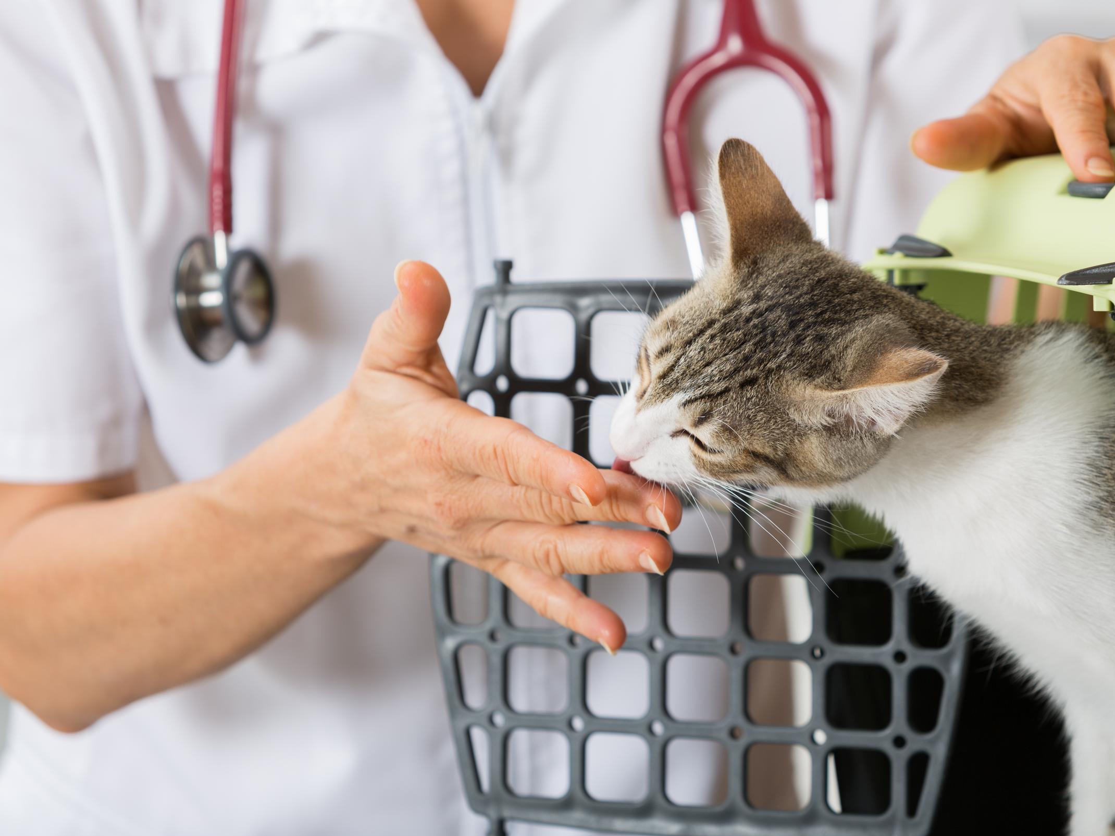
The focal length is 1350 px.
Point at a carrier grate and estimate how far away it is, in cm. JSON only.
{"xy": [843, 652], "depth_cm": 51.0}
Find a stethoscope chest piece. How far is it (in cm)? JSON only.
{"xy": [222, 297], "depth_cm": 57.0}
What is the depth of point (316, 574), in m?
0.553
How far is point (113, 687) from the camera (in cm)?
58.7
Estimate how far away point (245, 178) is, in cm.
61.7
